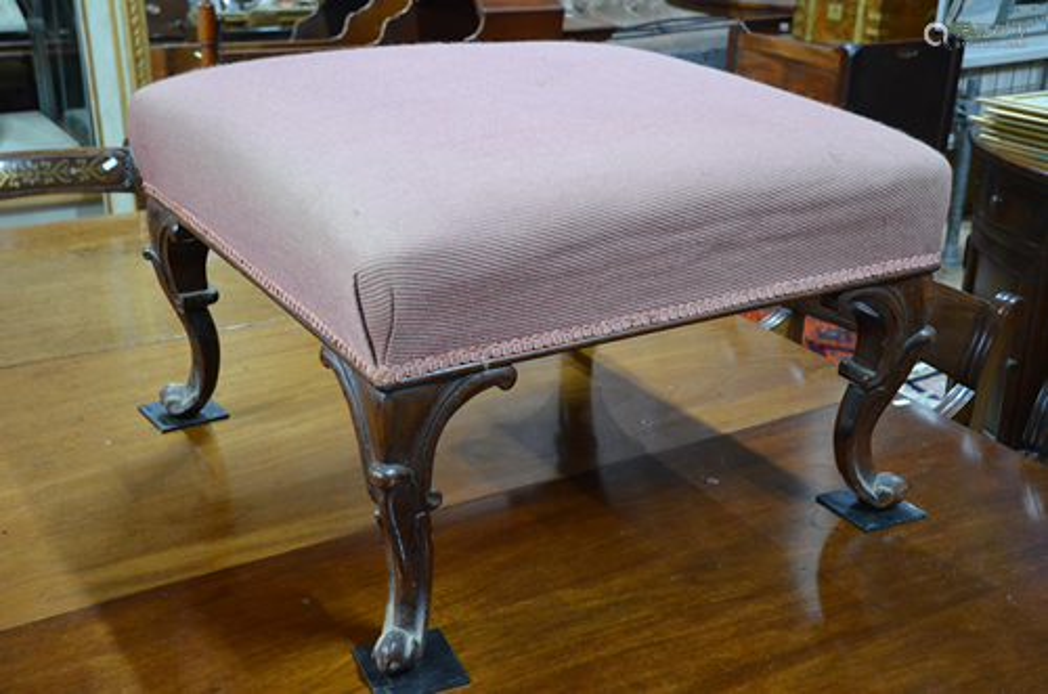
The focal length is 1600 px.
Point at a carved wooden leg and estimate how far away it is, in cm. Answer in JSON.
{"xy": [405, 487], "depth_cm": 133.5}
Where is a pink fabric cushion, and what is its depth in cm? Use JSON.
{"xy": [525, 193], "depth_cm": 130.1}
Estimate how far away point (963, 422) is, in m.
1.964
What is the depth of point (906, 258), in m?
1.523
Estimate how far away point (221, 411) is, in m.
1.933
